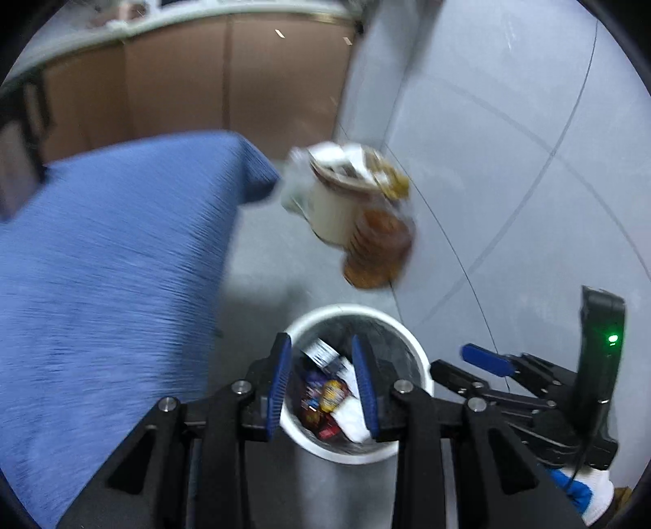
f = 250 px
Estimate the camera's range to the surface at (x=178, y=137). 30.2 centimeters
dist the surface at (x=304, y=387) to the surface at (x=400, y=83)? 89.6 centimeters
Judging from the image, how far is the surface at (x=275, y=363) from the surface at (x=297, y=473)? 52.2 centimeters
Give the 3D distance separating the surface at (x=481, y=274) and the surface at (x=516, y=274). 8.7 centimeters
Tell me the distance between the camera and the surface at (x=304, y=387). 46.0 centimeters
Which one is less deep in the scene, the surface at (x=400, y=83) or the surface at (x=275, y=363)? the surface at (x=275, y=363)
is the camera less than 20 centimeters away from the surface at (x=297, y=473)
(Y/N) N
